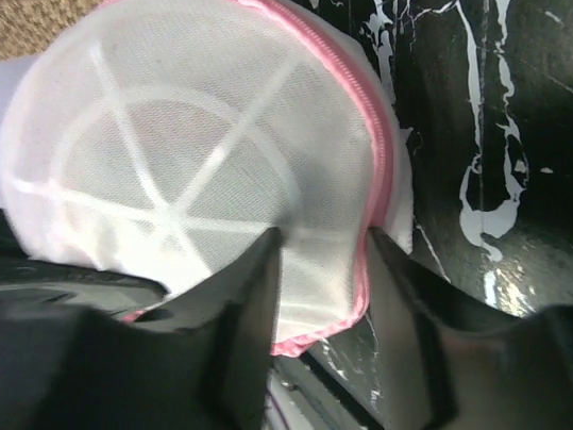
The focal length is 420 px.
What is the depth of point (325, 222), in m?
0.14
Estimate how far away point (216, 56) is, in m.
0.13
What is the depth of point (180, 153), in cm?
13.5
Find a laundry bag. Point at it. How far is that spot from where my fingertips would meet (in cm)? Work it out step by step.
Where the fingertips would meet: at (322, 233), depth ~ 14.9 cm
Laundry bag: at (201, 115), depth ~ 13.0 cm
Ahead = object depth - fingertip depth = 13.0 - 14.9 = -1.9 cm
Right of the fingertips ~ -3.8 cm
Down from the fingertips ~ -3.9 cm
Straight-line distance = sqrt(ahead**2 + right**2 + down**2) = sqrt((-1.9)**2 + (-3.8)**2 + (-3.9)**2) = 5.8 cm
